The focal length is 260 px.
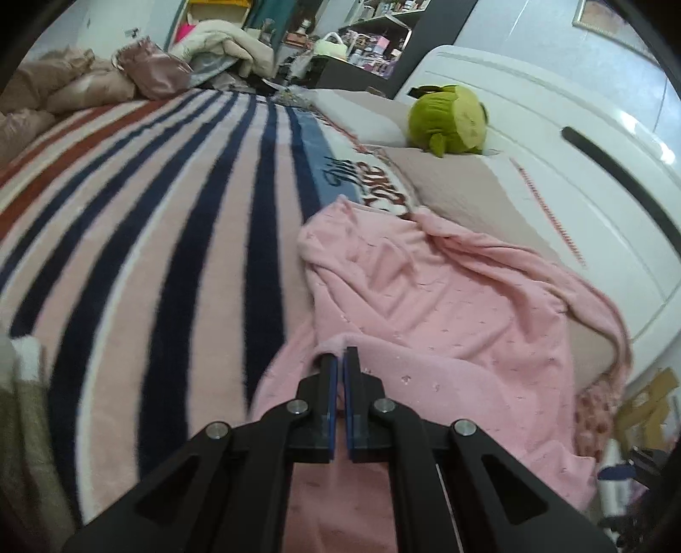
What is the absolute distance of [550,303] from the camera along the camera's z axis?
211 mm

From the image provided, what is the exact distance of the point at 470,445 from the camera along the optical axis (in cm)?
5.8

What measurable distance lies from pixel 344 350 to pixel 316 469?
69 millimetres

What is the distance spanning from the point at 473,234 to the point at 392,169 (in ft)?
1.115

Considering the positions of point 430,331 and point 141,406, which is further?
point 430,331

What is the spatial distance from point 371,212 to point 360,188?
11.8 cm

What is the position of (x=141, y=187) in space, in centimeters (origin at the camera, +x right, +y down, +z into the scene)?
(-23.6, -11.8, 22.7)

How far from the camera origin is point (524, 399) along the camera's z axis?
179mm

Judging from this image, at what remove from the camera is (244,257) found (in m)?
0.218

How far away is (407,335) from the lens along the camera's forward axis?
21.0cm

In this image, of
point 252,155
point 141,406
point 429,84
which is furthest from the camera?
point 429,84

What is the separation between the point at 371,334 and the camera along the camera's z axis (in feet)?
0.577

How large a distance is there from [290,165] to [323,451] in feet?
1.403

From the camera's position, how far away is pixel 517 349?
8.15 inches

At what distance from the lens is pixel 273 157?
15.82 inches

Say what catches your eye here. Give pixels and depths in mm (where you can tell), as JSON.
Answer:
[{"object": "striped blanket", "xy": [149, 221], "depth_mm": 200}, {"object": "white headboard", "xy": [575, 149]}, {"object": "pink dotted garment", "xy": [447, 306], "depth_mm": 252}, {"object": "green plush toy", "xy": [447, 123], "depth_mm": 499}]

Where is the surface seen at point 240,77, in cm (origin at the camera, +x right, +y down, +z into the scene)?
(-62.2, -131.0, 113.9)

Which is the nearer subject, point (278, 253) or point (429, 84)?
point (278, 253)
